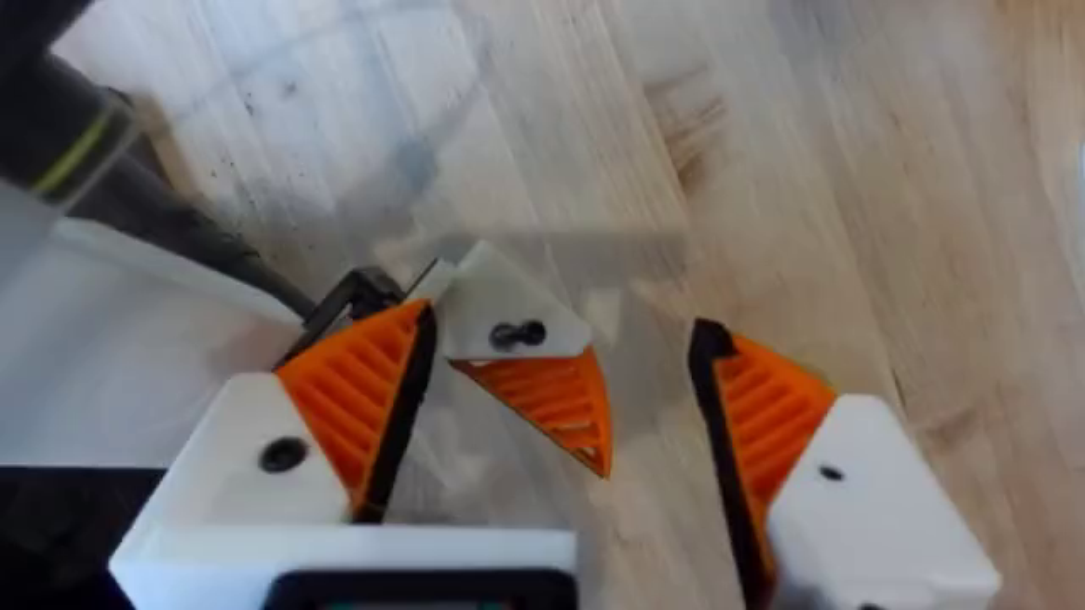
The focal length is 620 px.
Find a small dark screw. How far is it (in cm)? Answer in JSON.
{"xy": [529, 332], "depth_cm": 21.8}
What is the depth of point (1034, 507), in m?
0.426
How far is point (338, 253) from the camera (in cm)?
38.0
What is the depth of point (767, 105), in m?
0.392
